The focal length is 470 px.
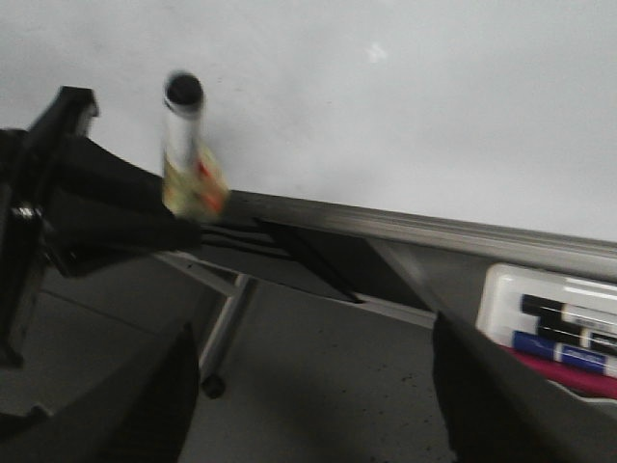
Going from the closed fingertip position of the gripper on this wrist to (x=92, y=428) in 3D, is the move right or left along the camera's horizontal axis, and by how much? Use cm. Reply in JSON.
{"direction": "left", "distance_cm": 3.3}

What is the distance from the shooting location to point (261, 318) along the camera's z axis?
1.423m

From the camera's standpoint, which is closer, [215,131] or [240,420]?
[215,131]

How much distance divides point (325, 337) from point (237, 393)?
1.006ft

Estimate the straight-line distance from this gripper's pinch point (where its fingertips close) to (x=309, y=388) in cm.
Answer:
119.4

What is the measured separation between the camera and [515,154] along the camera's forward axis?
0.236 m

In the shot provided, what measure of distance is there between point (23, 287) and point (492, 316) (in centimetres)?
34.0

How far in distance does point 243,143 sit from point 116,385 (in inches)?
11.23

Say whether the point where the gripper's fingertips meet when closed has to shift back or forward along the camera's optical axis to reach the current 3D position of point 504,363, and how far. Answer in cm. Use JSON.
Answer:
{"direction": "back", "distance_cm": 3.1}

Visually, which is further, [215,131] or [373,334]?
[373,334]

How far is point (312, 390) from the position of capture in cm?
123.3

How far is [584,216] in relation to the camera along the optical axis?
228 millimetres

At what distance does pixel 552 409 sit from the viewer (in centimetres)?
7.1

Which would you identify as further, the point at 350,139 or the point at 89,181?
the point at 350,139

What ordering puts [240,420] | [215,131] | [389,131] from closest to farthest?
[389,131]
[215,131]
[240,420]

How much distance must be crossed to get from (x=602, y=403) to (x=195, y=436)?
125.0 centimetres

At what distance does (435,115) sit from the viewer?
0.830 ft

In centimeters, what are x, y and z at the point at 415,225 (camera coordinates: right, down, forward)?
(6.3, 0.2, 28.9)

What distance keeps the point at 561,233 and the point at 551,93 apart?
0.070m

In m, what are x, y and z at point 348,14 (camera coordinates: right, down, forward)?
(0.020, -0.113, 0.259)

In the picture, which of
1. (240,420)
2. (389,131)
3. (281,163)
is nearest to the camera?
(389,131)

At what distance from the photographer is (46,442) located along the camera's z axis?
0.217ft

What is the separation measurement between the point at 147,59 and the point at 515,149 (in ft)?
0.948

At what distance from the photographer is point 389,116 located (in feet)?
0.883

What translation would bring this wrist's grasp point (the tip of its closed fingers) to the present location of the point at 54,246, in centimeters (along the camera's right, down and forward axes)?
(-12.5, -2.0, 11.2)

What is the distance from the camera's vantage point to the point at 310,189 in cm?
33.2

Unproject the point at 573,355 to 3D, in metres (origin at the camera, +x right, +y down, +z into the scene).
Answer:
(0.193, 0.099, 0.352)
